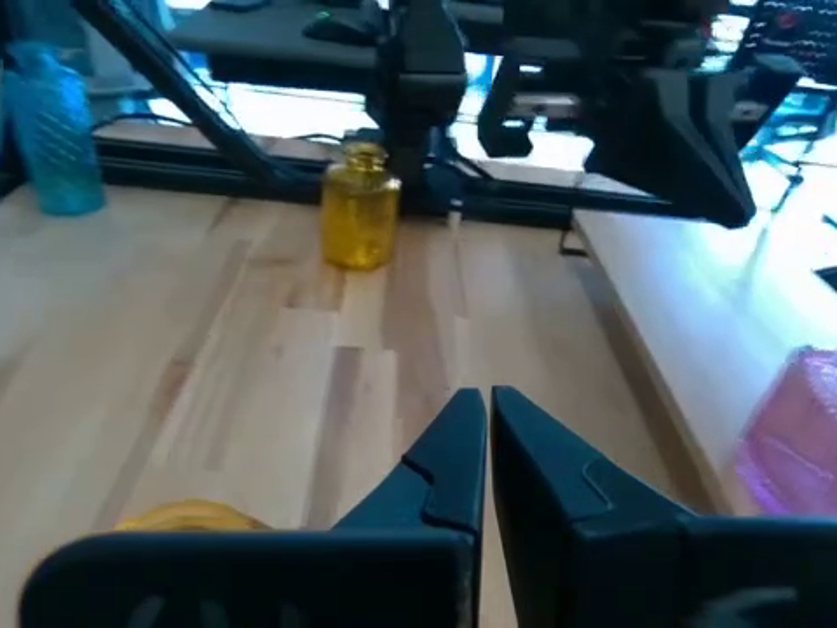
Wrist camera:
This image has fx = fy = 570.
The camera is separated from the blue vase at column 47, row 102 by 45.6 cm.
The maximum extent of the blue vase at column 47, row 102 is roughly 13.9 cm.
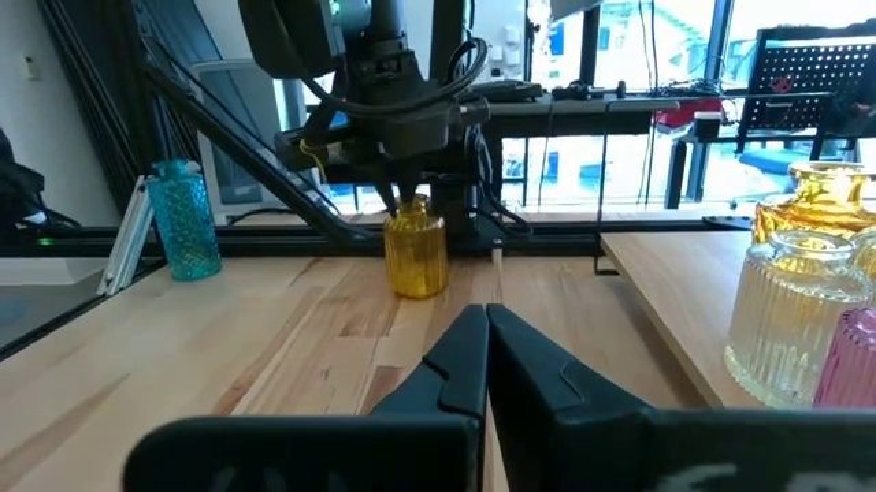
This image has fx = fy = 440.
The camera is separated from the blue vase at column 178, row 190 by 48.6 cm.
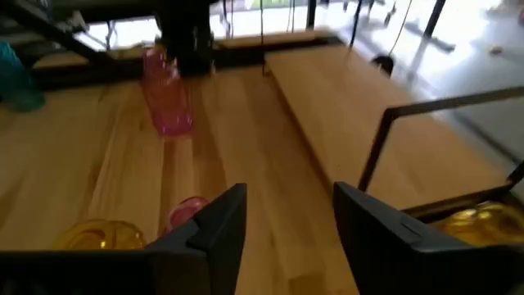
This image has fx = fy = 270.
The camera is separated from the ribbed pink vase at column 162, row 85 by 38.5 cm.
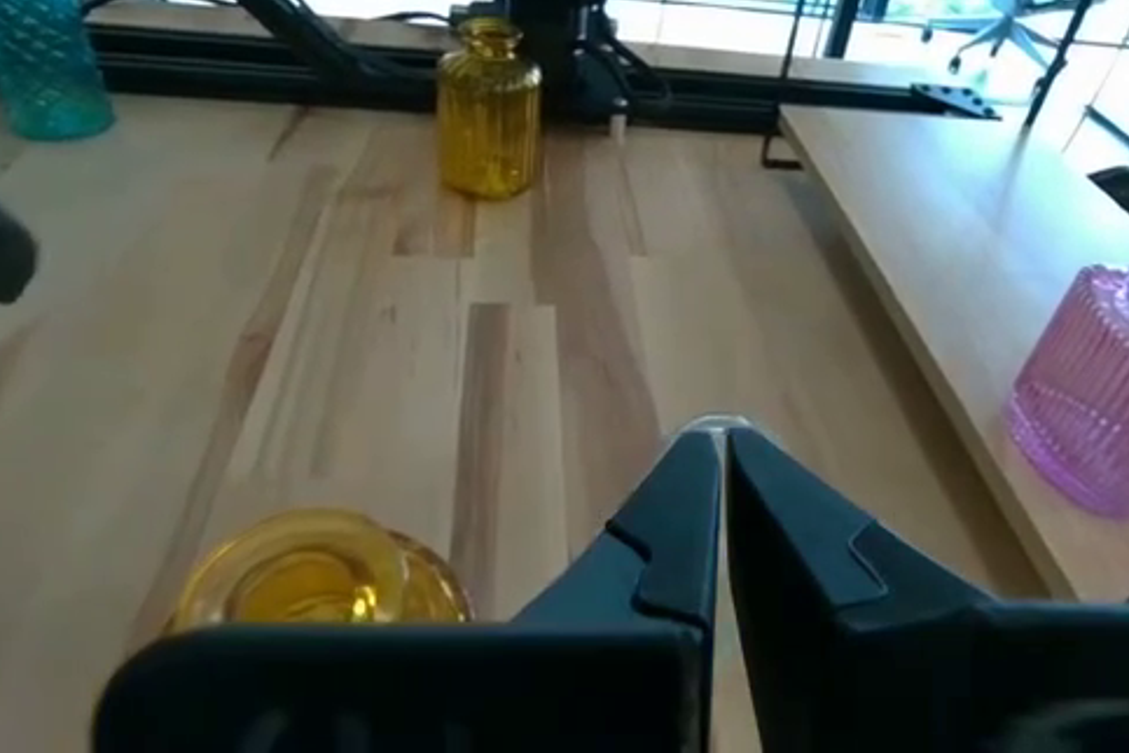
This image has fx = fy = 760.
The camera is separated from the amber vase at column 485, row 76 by 43.1 cm.
